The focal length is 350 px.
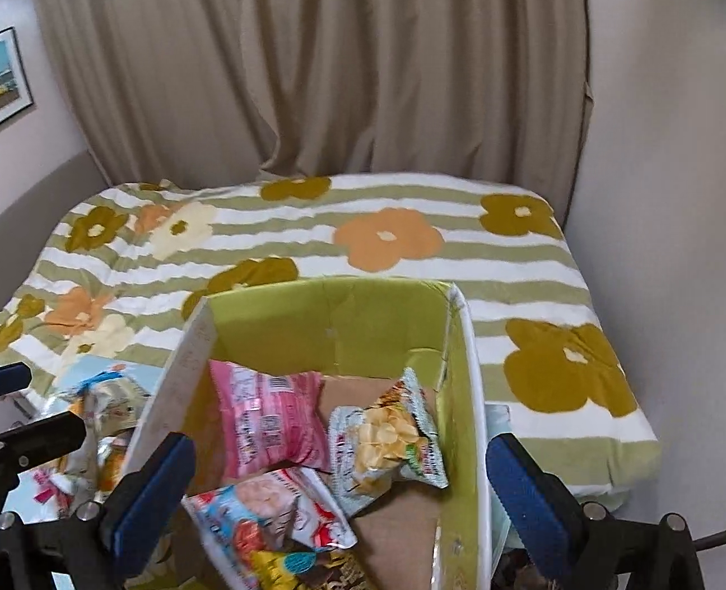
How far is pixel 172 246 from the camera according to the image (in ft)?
3.33

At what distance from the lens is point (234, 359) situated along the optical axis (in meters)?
0.36

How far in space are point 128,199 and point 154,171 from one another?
32.4 cm

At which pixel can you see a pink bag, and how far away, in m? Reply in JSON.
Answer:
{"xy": [271, 421], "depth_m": 0.275}

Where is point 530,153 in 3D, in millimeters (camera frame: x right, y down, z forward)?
(652, -566, 1151)

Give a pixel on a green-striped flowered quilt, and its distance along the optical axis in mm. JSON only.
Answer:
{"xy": [394, 236], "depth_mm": 895}

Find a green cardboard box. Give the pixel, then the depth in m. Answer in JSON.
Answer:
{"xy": [332, 315], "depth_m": 0.345}

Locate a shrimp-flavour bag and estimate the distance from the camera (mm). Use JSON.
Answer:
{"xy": [265, 510], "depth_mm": 204}

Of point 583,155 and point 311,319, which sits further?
point 583,155

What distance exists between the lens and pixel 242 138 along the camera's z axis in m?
1.30

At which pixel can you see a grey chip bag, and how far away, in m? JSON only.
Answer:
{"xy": [388, 437], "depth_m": 0.252}

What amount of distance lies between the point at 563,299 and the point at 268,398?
65.1 centimetres

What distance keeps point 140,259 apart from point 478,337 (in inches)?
42.39

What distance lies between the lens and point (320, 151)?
128.6 centimetres

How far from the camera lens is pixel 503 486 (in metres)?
0.09

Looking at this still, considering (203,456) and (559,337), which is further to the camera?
(559,337)

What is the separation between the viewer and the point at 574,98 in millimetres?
922

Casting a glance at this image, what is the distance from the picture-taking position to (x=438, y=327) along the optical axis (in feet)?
1.08

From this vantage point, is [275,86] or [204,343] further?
[275,86]

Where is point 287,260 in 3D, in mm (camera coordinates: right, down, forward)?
(-194, -92, 871)

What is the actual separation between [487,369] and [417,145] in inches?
39.45

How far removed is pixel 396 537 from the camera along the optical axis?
24.8 centimetres
